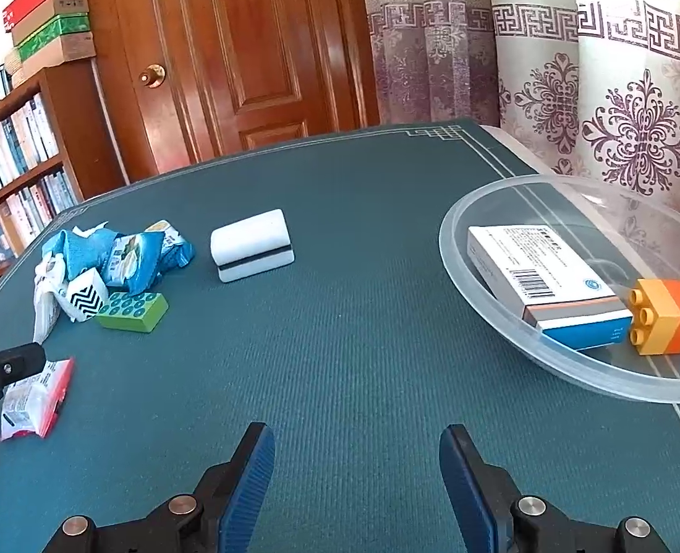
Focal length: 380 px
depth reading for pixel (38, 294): 260 mm
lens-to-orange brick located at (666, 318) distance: 145 mm
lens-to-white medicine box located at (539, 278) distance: 186 mm
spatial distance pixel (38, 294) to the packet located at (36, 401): 123 mm
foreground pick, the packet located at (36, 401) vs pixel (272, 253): The packet located at (36, 401)
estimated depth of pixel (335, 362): 203 mm
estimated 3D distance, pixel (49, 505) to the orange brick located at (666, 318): 363 mm
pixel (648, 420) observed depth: 134 mm
